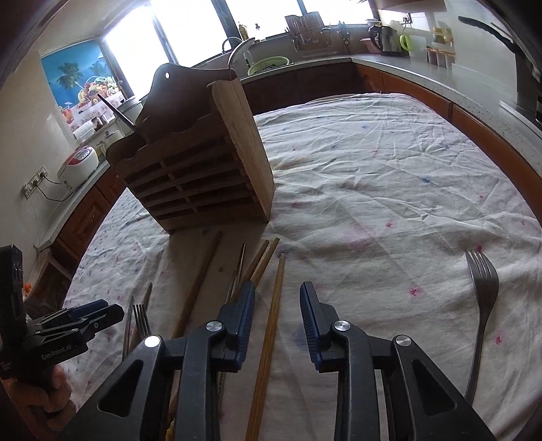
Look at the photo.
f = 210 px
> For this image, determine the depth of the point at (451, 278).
111 millimeters
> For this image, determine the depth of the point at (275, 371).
114 millimeters
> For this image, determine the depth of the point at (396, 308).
116 millimeters
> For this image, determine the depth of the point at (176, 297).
177 millimeters
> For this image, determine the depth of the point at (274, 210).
215 millimeters
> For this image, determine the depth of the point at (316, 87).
1013 millimeters
